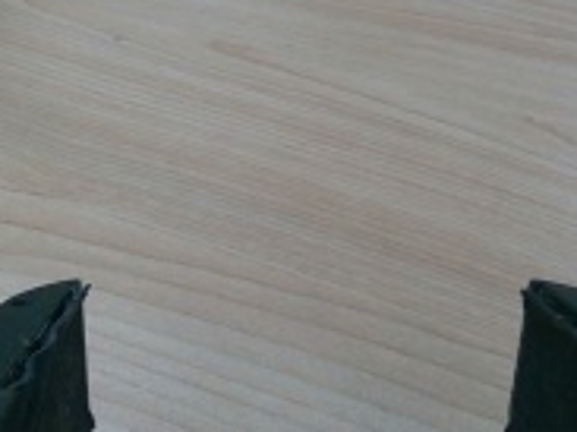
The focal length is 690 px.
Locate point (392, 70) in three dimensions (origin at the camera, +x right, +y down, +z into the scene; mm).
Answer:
(37, -52, 259)

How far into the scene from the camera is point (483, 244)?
20.4 centimetres

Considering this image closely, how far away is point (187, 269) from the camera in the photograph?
0.630 feet

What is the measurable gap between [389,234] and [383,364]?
4.4cm

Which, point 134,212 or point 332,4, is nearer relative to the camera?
point 134,212

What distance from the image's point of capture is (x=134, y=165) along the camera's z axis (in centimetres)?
21.9

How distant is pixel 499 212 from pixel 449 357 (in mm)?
57

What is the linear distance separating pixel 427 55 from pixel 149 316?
15.0 centimetres

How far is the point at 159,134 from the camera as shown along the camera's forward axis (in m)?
0.230

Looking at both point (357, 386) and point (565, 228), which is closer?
point (357, 386)

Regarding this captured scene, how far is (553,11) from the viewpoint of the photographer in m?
0.290

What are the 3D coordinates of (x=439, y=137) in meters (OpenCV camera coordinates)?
(0.050, -0.026, 0.235)

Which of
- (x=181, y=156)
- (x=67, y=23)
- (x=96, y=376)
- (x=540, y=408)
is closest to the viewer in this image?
(x=540, y=408)

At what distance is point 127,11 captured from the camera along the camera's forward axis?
27.9 cm

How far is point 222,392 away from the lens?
0.167 metres

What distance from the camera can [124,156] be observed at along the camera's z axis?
0.728ft

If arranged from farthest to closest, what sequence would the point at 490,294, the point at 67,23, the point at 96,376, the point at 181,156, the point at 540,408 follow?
the point at 67,23, the point at 181,156, the point at 490,294, the point at 96,376, the point at 540,408

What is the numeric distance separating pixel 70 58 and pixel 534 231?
6.81 inches

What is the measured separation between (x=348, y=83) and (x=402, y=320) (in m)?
0.102

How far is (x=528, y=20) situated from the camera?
0.285 metres

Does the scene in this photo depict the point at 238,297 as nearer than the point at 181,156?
Yes

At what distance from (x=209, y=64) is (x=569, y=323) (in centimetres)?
19.2

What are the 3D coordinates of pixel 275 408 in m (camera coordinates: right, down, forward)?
(-0.003, 0.047, 0.164)
